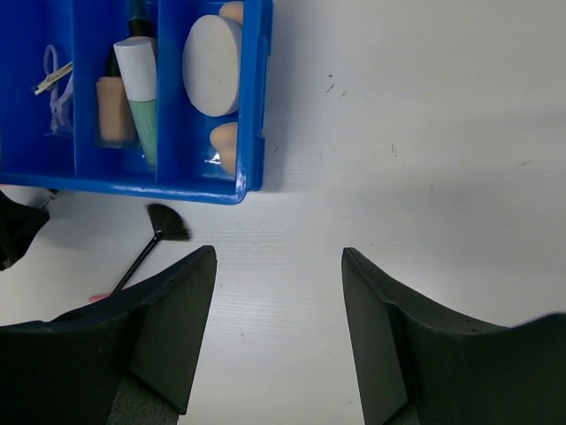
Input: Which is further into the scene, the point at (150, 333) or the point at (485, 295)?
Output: It's the point at (485, 295).
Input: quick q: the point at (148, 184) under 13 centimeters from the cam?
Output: No
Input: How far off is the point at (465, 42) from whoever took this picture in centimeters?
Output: Depth: 31.5 centimeters.
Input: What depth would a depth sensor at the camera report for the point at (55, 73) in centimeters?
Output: About 35.9 centimeters from the camera.
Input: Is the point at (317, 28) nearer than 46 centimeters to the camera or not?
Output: Yes
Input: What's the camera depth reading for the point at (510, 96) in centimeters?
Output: Approximately 31.6 centimeters.
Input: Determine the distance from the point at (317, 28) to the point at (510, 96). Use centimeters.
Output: It's about 19.1 centimeters.
